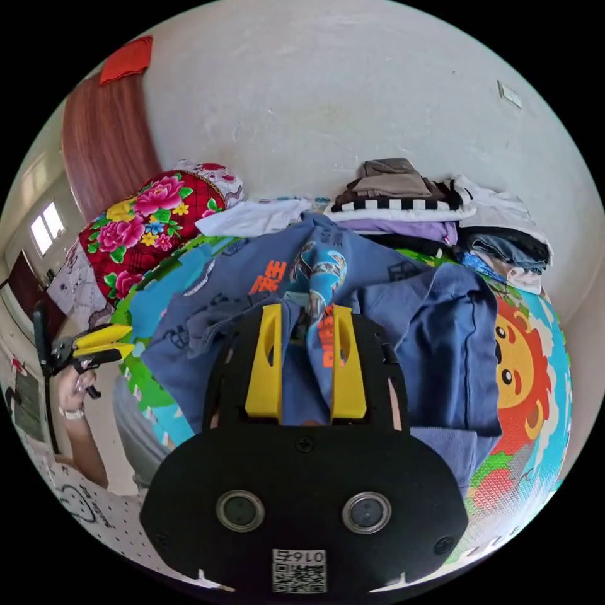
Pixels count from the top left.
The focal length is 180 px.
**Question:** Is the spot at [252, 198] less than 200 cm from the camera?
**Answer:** yes

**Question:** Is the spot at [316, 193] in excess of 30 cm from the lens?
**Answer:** yes

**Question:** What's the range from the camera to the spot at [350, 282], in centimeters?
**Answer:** roughly 29.3 cm

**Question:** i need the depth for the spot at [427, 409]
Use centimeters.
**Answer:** roughly 15.8 cm

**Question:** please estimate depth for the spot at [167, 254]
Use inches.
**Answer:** roughly 19.4 in

